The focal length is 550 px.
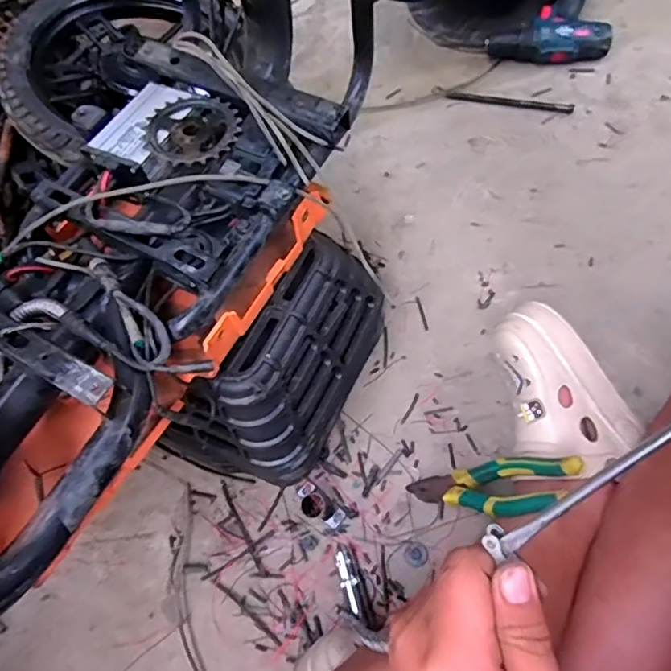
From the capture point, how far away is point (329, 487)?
638 millimetres

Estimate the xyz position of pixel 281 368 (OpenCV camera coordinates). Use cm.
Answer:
(-4.9, 3.0, 49.6)

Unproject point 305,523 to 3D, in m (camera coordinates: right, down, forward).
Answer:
(-0.034, 0.214, 0.625)

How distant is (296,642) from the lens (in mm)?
575

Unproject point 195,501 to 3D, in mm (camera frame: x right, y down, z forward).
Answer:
(-167, 198, 652)

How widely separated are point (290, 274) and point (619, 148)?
0.569 metres

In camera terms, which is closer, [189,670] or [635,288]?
[189,670]

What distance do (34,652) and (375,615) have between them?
1.265 ft

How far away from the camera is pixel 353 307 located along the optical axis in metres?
0.582

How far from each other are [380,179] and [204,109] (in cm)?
36.4

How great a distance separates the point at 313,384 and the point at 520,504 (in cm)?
22.2

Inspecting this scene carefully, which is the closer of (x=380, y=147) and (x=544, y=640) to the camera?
(x=544, y=640)

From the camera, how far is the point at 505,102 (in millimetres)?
843

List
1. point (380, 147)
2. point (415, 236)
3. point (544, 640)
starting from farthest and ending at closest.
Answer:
point (380, 147) > point (415, 236) > point (544, 640)

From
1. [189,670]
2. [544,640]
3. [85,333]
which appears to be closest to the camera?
[544,640]

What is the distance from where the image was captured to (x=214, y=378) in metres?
0.479

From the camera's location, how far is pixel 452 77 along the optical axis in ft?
2.890

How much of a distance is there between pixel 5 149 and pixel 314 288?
610mm

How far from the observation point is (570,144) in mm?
804

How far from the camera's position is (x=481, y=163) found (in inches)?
31.69

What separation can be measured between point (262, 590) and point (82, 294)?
36.9cm

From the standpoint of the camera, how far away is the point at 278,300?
513mm

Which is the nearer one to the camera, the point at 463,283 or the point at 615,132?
the point at 463,283
